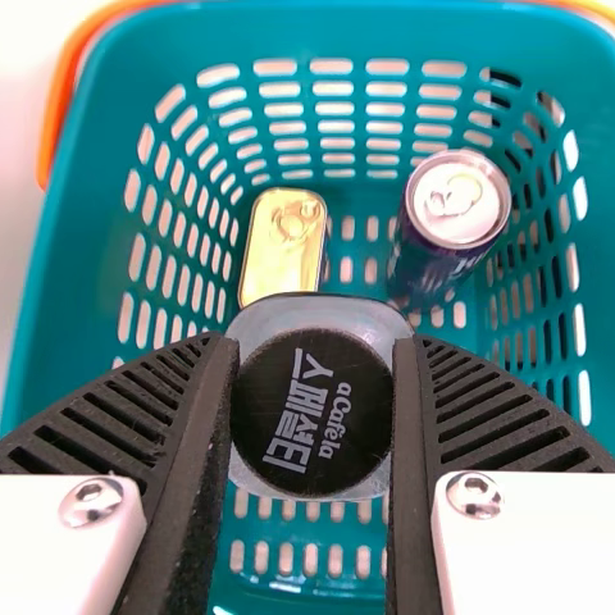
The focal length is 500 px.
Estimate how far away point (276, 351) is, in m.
0.11
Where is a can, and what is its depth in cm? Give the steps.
Pixel: (455, 208)
Edge pixels: (402, 203), (481, 260)
Apparent size = √((481 − 402)² + (260 − 203)²) = 97 px
Actual size ≈ 5.3 cm
Distance = focal length × actual size ÷ apparent size = 500 × 5.3 ÷ 97 = 27.3 cm
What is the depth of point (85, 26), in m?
0.25
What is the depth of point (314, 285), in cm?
36.1
